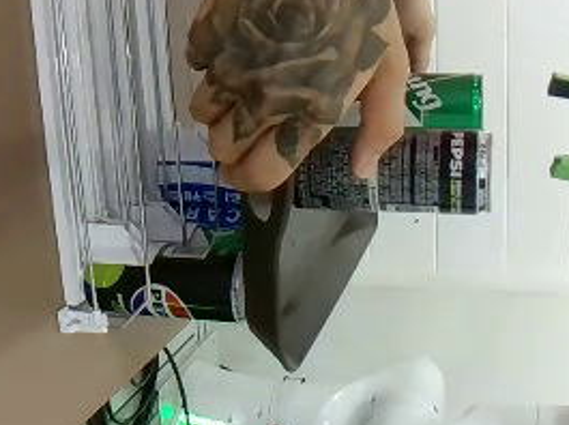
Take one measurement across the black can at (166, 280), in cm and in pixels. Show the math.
Actual span ≈ 4.7 cm
Endpoints: (165, 317), (167, 255)
Span in pixels = √((167 - 165)² + (317 - 255)²) = 62 px
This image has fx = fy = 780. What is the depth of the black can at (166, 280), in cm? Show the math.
Depth = focal length × actual span / span in pixels = 780 × 4.7 / 62 = 59.1 cm
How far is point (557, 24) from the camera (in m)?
1.78
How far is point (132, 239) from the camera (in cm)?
59.1
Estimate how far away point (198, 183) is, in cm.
72.0
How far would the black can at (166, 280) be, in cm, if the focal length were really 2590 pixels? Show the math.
Depth = focal length × actual span / span in pixels = 2590 × 4.7 / 62 = 196.3 cm
